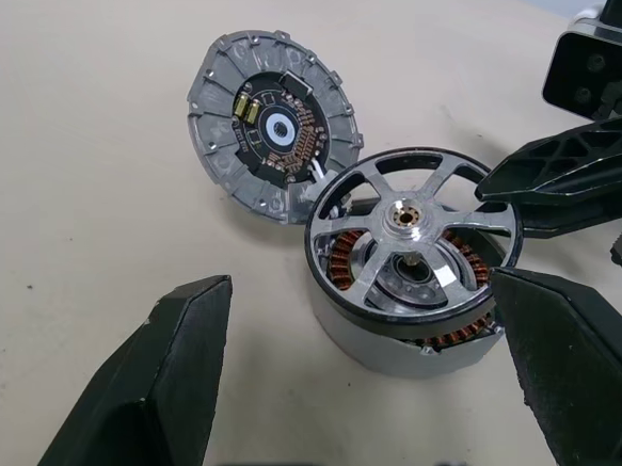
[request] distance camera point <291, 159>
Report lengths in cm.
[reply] 18.0 centimetres
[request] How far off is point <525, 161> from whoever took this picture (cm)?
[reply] 15.1 centimetres
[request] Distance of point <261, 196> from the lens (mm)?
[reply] 165 millimetres
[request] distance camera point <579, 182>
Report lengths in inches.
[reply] 5.5 inches
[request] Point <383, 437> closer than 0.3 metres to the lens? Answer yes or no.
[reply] yes
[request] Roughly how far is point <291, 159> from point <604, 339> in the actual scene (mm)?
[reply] 136 millimetres
